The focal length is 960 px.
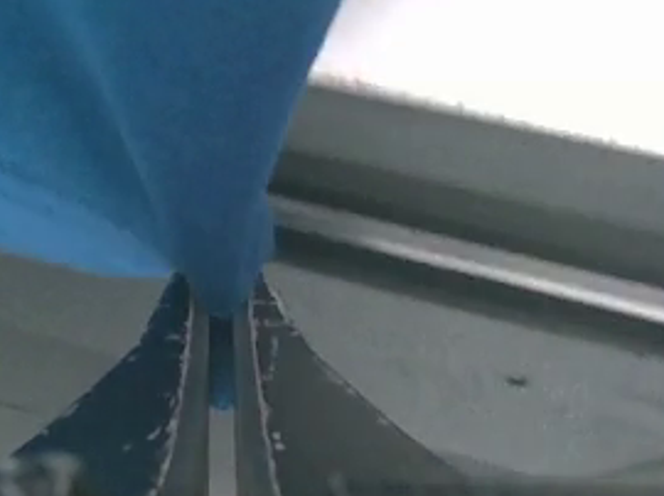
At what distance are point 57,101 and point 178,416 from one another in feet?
0.329

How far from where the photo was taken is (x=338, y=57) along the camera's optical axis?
0.565 ft

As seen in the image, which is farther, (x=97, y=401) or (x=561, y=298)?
(x=561, y=298)

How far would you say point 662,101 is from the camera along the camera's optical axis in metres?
0.166

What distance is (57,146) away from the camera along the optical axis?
177 millimetres

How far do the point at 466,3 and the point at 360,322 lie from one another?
68 millimetres

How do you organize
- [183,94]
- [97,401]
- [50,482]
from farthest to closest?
[183,94] > [97,401] > [50,482]

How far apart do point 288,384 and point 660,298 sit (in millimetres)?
108

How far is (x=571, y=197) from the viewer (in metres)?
0.178

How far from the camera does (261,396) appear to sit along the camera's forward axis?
0.095m

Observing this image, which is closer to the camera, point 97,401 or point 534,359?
point 97,401

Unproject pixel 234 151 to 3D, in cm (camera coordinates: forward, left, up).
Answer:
(16.3, 1.7, 1.7)

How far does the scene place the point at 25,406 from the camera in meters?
0.224

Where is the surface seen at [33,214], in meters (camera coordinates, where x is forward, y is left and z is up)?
(0.188, 0.059, 0.007)

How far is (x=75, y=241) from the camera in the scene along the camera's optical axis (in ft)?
0.615

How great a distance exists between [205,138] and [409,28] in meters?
0.040

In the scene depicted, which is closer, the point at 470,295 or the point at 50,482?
the point at 50,482

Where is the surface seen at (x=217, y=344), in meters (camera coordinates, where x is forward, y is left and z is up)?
(0.113, 0.013, -0.011)

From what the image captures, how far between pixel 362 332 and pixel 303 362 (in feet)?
0.305

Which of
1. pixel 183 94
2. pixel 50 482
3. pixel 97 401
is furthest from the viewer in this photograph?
pixel 183 94

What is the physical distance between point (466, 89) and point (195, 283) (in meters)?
0.064

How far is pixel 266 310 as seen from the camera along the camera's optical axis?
0.124 m

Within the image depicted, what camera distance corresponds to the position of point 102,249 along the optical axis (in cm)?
18.5
